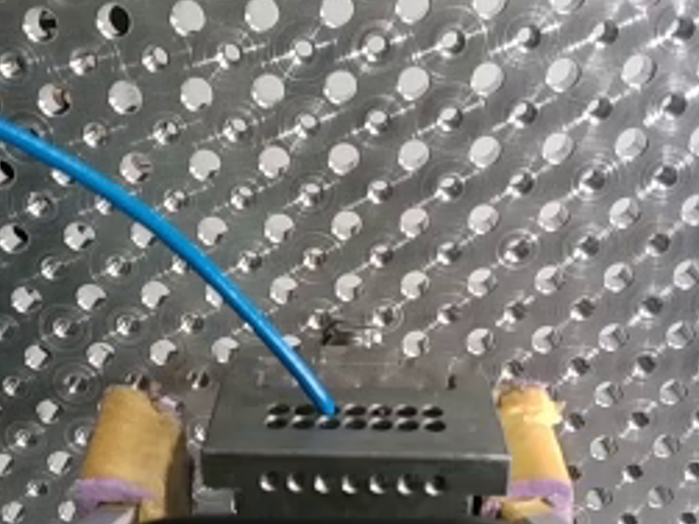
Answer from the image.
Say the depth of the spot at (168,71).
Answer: 23.4 centimetres or so.
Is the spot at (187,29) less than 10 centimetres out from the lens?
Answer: No.
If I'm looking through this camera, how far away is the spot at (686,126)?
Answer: It's about 24.2 centimetres away.
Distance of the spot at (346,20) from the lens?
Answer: Depth: 23.0 centimetres.
